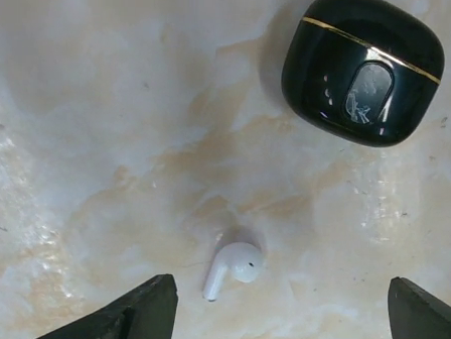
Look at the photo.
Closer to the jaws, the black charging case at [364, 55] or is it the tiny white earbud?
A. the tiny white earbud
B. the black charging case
A
